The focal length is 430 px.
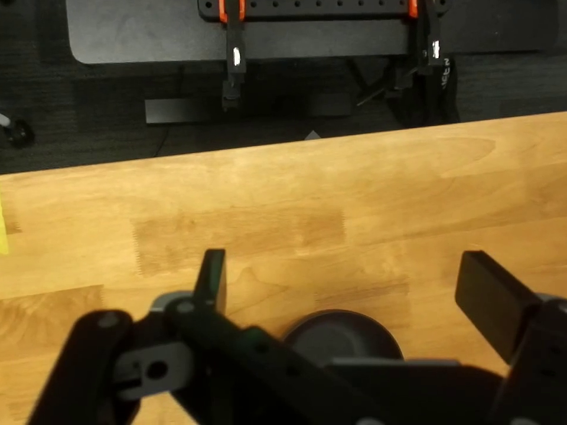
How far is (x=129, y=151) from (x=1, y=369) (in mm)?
832

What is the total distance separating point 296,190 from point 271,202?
0.118ft

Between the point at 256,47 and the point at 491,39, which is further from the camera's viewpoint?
the point at 491,39

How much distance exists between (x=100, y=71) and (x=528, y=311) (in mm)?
1335

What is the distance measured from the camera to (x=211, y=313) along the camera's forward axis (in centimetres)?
11.2

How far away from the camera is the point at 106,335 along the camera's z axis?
9.9cm

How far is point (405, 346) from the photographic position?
1.973 ft

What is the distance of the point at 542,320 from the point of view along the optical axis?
0.367ft

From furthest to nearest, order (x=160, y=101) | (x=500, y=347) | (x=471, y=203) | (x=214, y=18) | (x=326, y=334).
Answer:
(x=160, y=101), (x=471, y=203), (x=326, y=334), (x=214, y=18), (x=500, y=347)

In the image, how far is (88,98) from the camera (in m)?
1.231

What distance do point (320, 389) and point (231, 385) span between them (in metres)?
0.024

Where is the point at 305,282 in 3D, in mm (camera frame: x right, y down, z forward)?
(29, 93, 575)

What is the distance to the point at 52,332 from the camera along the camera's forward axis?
0.532 meters

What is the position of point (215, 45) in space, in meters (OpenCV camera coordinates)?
(-0.084, -0.207, 0.531)

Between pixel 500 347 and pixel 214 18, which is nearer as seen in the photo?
pixel 500 347

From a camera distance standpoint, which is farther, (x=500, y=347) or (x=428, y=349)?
(x=428, y=349)

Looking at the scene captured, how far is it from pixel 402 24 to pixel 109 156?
95.5 centimetres

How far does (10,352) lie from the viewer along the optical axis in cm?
52.6

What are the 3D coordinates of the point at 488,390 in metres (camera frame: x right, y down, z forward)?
(0.041, 0.036, 0.090)

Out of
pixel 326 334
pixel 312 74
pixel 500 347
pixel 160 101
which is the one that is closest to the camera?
pixel 500 347

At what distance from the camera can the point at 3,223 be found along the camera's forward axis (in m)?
0.514

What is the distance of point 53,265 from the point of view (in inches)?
20.75

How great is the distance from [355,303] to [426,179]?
0.635 ft
